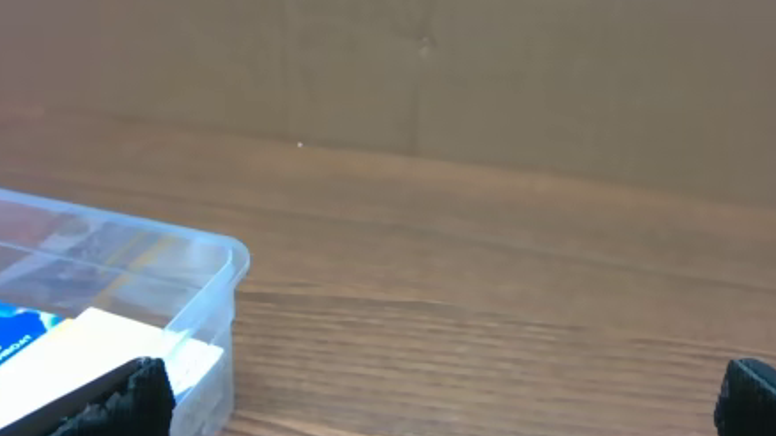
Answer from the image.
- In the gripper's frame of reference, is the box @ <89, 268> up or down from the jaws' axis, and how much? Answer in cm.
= down by 10.1
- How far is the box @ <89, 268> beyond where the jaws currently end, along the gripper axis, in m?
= 0.188
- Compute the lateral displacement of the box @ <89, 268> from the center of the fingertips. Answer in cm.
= left by 18.9
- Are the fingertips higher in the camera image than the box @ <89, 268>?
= no
